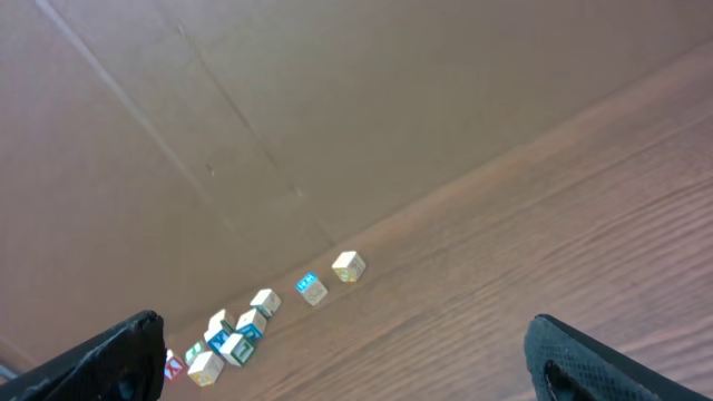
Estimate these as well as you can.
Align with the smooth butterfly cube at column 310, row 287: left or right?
left
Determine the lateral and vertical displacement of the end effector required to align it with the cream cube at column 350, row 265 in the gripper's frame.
left: 0.6 centimeters, down: 22.1 centimeters
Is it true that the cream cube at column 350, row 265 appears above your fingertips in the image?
yes
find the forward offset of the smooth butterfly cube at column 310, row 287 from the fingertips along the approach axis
around 33.8 centimeters
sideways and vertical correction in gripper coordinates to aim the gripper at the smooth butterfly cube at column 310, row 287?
left: 6.3 centimeters, down: 25.3 centimeters
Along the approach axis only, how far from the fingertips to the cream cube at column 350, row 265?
around 34.6 centimeters
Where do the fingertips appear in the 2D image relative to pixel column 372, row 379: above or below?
above
